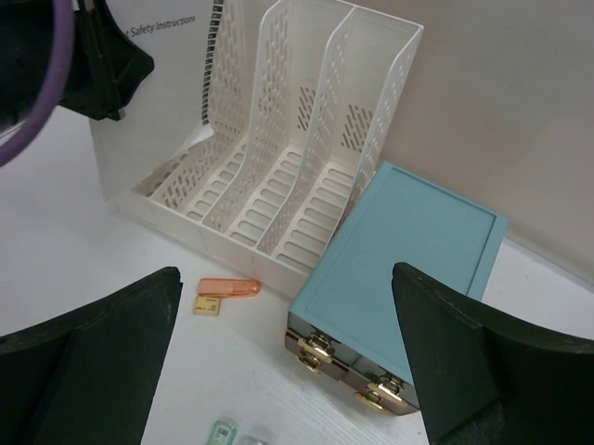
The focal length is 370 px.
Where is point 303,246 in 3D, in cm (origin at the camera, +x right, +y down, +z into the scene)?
(0.6, 3.2, 55.4)

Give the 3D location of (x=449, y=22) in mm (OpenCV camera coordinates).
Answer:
(177, -238, 425)

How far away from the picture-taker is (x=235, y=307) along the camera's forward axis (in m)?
0.505

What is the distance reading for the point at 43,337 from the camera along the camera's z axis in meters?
0.077

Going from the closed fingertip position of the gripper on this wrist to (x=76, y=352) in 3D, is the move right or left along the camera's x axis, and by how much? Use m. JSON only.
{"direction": "left", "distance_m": 0.044}

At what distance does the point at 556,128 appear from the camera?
0.437 meters

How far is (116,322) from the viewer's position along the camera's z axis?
9.7 cm

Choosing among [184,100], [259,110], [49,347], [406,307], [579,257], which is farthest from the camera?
[579,257]

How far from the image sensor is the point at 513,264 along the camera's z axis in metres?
0.561

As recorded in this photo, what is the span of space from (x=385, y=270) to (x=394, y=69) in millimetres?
214

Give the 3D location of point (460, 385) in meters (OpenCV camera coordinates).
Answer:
(0.039, 0.038, 0.087)

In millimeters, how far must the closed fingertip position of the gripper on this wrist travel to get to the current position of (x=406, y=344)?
53

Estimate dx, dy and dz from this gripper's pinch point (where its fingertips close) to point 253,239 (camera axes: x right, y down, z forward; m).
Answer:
(-0.063, 0.003, 0.410)

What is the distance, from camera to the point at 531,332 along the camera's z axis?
0.078m

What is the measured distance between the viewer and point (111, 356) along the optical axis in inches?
3.73

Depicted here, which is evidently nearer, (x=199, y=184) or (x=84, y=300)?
(x=84, y=300)

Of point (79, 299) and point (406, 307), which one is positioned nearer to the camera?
point (406, 307)

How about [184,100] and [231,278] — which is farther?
[231,278]

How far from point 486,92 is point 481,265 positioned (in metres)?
0.224

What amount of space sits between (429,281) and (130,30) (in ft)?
0.993

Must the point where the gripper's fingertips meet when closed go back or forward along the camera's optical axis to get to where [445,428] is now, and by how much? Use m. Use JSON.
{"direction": "back", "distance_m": 0.052}

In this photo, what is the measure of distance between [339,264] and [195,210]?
29.2cm

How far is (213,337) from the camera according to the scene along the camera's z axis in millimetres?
481

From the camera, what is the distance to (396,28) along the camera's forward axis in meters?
0.414

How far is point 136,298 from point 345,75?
1.473 ft

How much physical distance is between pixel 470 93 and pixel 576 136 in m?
0.133

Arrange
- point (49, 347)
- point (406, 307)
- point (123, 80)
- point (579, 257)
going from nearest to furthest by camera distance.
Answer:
point (49, 347) → point (406, 307) → point (123, 80) → point (579, 257)
